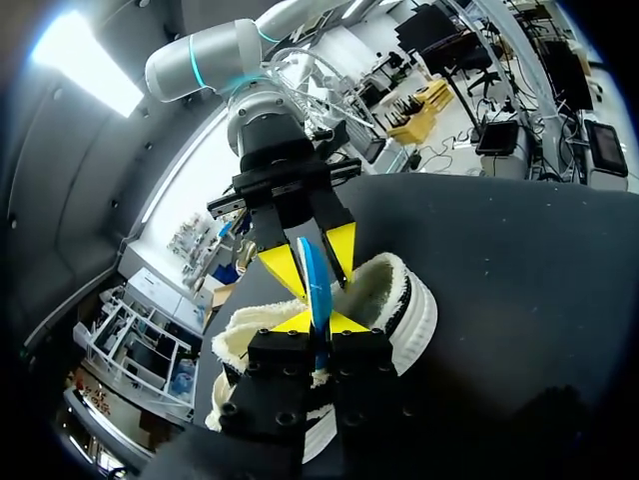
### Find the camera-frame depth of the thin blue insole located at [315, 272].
~9.3 cm.

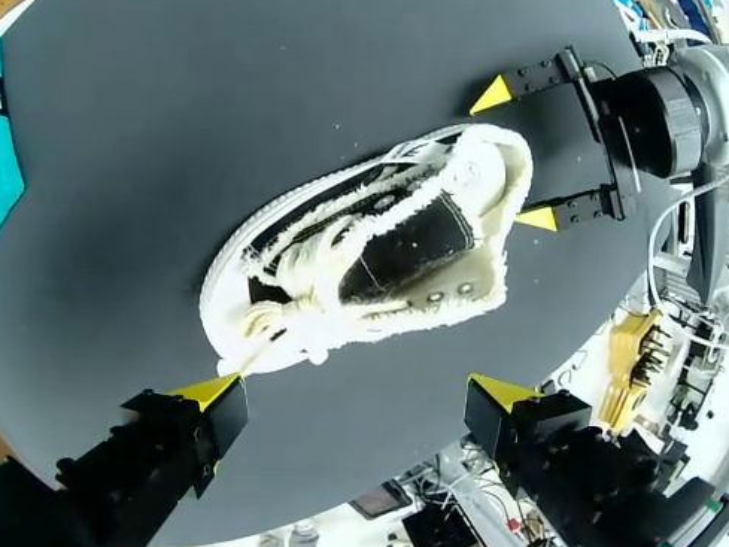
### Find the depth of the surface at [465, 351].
~29.1 cm.

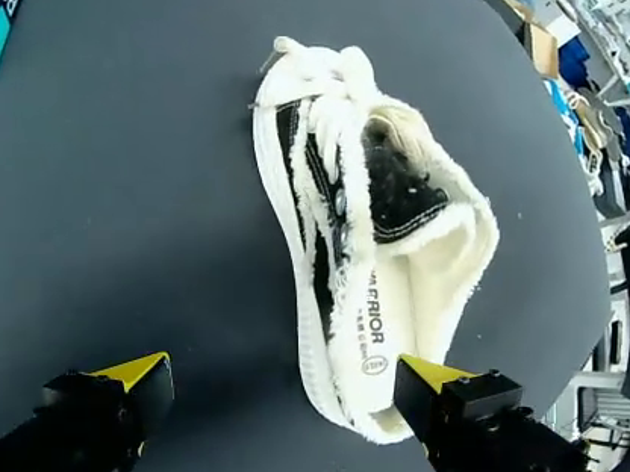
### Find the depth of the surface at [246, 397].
~17.8 cm.

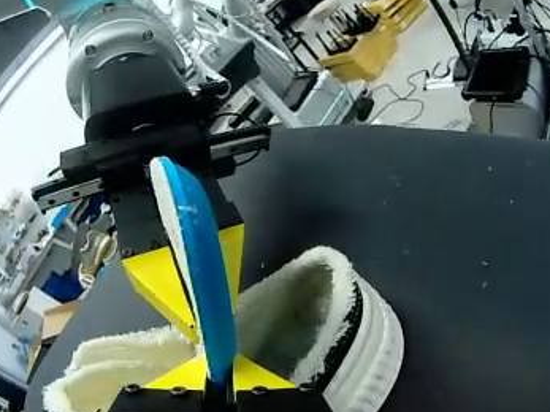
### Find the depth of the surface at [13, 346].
~287.4 cm.

